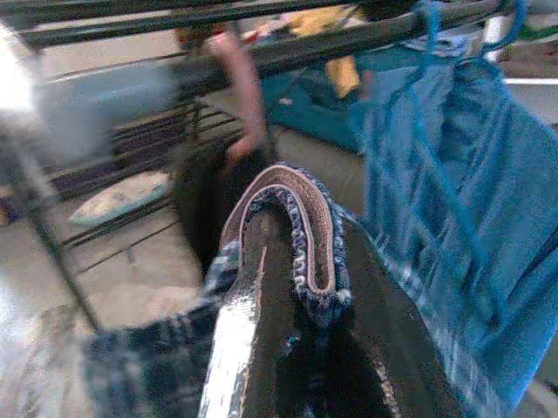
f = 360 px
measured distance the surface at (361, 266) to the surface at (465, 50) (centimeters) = 90
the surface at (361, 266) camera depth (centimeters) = 7
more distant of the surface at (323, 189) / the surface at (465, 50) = surface at (465, 50)
